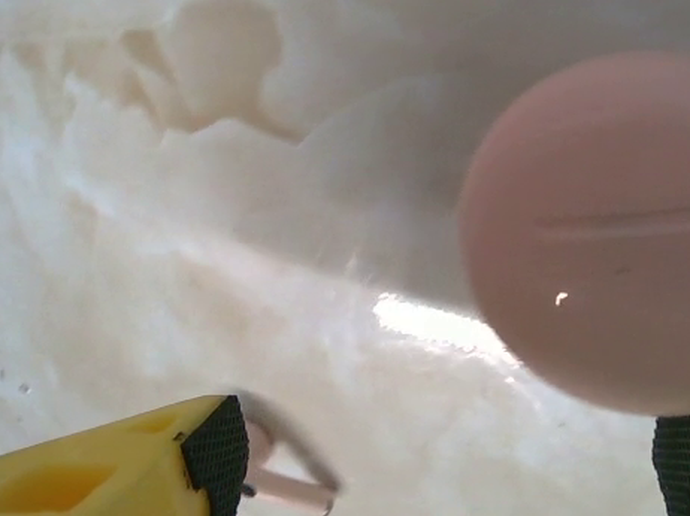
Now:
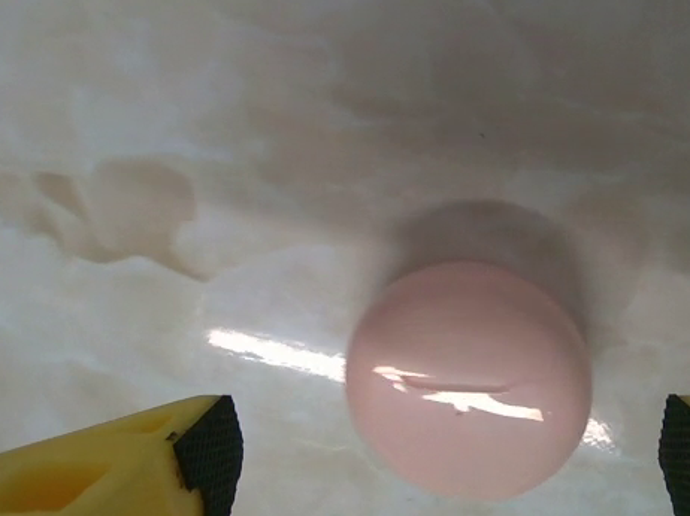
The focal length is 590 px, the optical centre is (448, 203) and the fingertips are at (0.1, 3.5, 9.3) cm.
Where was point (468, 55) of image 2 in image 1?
out of view
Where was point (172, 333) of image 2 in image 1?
[267, 209]
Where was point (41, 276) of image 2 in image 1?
[138, 154]
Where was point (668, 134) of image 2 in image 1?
out of view
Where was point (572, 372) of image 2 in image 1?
out of view
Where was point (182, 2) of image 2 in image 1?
out of view
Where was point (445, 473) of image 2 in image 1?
[607, 367]
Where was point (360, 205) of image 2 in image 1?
[476, 7]
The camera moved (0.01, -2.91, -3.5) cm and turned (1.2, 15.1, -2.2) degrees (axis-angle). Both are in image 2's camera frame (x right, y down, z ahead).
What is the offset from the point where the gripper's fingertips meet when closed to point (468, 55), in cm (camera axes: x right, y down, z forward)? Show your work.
Match in image 1: out of view, so can't triangulate
Estimated depth ≈ 11.5 cm
Right of the camera = (x − centre x) × depth ÷ focal length = (468 − 448) × 11.5 ÷ 590 = 0.4 cm
Down from the camera = (y − centre y) × depth ÷ focal length = (55 − 203) × 11.5 ÷ 590 = -2.9 cm
From the fingertips = (right, down, depth) − fingertips = (0.4, -2.9, 11.5) − (0.1, 3.5, 9.3) = (0.3, -6.4, 2.2) cm
Between the fingers? no
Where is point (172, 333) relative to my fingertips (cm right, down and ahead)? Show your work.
Match in image 1: (267, 209)
Lens distortion: small
Corrected for the turn = (267, 209) rotated by (-1.2, -15.1, 2.2) degrees = (77, 212)
Disparity in y = 212 − 333 = -121 px
Pixels from centre = 212 − 203 = 9 px
Depth = (focal length × move down − pixels from centre × move ahead) ÷ disparity = (590 × (-2.91) − 9 × (-3.5)) ÷ (-121) = (-1716.9 − (-31.5)) ÷ (-121) = -1685.4 ÷ (-121) = 13.9 cm
Right of the camera = (x − centre x) × depth ÷ focal length = (172 − 448) × 13.9 ÷ 590 = -6.5 cm
Down from the camera = (y − centre y) × depth ÷ focal length = (333 − 203) × 13.9 ÷ 590 = 3.1 cm
From the fingertips = (right, down, depth) − fingertips = (-6.5, 3.1, 13.9) − (0.1, 3.5, 9.3) = (-6.6, -0.4, 4.6) cm
Between the fingers? no
